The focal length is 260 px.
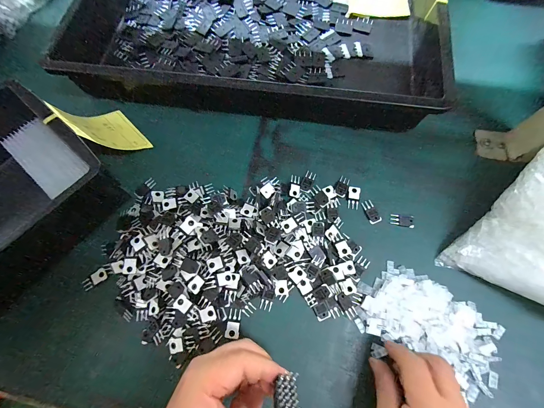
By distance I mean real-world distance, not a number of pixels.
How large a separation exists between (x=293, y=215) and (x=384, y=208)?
12.6cm

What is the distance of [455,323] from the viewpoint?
29.1 cm

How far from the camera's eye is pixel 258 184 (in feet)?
1.170

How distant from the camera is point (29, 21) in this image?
0.510 meters

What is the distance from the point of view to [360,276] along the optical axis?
12.48 inches

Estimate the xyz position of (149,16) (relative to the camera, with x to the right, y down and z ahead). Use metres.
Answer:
(-0.226, -0.346, 0.483)

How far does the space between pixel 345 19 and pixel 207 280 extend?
491 mm

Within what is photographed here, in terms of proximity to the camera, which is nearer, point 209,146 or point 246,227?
point 246,227

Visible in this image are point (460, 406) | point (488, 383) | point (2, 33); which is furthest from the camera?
point (2, 33)

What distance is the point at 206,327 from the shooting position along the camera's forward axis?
298 millimetres

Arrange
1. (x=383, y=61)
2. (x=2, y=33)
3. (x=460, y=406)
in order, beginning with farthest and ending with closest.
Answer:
(x=2, y=33), (x=383, y=61), (x=460, y=406)

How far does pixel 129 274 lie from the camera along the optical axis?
0.299 m

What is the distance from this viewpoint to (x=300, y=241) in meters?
0.327

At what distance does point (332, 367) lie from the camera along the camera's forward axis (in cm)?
29.4

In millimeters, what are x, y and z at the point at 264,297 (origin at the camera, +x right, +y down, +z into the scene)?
(-9, 111, 310)

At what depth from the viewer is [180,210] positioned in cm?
33.2

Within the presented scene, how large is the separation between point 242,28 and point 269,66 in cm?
10.6

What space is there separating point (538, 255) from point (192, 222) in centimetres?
36.5

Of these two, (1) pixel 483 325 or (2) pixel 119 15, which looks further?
(2) pixel 119 15

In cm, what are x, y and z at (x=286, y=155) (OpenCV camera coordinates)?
(2.1, -7.1, 37.9)

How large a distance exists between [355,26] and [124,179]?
1.504ft

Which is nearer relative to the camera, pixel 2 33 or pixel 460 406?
pixel 460 406

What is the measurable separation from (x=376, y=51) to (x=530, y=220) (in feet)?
1.093
